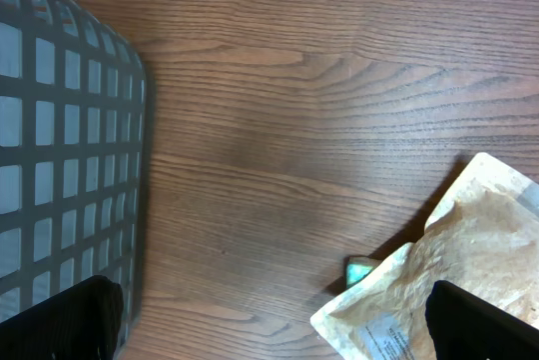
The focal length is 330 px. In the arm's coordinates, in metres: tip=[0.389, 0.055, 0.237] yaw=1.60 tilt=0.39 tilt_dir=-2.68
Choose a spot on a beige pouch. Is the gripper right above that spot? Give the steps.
Beige pouch: pixel (503, 240)
Spot straight below the gripper: (310, 191)
Error right in the picture ≈ 0.146 m
Error up in the picture ≈ -0.021 m
Picture right, in the arm's axes = (cos(yaw), sin(yaw)) = (cos(1.60), sin(1.60)) = (-0.029, 1.000)
Picture up, in the arm's axes = (-sin(yaw), cos(yaw)) = (-1.000, -0.029)
Move = error right × picture right + error up × picture up = 0.146 × (-0.029, 1.000) + (-0.021) × (-1.000, -0.029) = (0.017, 0.147) m
New position = tip + move = (0.389, 0.055) + (0.017, 0.147) = (0.406, 0.202) m
Distance to move = √(0.017² + 0.147²) = 0.148 m
Lined up (within 0.02 m)? 0.148 ≥ 0.02, so no
